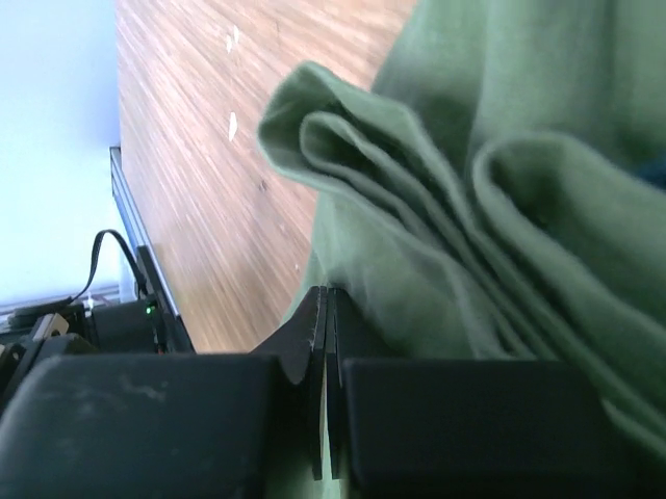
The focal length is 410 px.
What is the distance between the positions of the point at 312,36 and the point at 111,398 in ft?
0.484

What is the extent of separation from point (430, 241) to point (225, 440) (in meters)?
0.080

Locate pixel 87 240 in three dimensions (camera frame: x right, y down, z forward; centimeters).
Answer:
(-41.0, -1.4, 67.2)

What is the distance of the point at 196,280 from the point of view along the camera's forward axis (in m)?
0.325

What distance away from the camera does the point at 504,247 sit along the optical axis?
90mm

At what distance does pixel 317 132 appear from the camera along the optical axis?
124 mm

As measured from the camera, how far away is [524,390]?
0.032m

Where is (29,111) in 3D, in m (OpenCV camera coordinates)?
(-0.389, -0.175, 0.514)

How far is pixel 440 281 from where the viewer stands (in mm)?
100

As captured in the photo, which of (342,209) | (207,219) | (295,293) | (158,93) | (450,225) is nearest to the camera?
(450,225)

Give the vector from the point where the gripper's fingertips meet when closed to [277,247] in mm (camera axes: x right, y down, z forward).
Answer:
(-25, -18, 48)

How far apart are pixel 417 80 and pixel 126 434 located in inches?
4.07

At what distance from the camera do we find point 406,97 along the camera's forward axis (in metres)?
0.111

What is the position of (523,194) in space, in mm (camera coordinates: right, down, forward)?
(40, -11, 85)

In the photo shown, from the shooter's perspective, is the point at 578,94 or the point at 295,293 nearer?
the point at 578,94

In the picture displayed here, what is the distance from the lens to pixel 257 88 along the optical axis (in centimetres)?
19.1

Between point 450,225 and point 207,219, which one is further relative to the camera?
point 207,219

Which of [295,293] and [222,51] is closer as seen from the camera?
[295,293]

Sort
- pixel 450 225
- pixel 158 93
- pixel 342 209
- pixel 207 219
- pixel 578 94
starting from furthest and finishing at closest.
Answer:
1. pixel 158 93
2. pixel 207 219
3. pixel 342 209
4. pixel 450 225
5. pixel 578 94

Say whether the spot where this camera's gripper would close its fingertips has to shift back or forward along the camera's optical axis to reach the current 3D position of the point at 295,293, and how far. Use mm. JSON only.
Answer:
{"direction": "forward", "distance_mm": 35}

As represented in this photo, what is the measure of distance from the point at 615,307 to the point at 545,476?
0.057 m

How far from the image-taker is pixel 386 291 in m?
0.114

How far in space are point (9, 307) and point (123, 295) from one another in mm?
170

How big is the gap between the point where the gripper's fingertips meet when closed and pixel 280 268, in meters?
0.054

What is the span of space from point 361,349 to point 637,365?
1.99 inches

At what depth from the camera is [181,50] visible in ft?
0.896

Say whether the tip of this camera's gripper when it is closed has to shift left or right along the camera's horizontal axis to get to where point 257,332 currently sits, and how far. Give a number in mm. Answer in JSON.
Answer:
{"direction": "left", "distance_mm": 41}
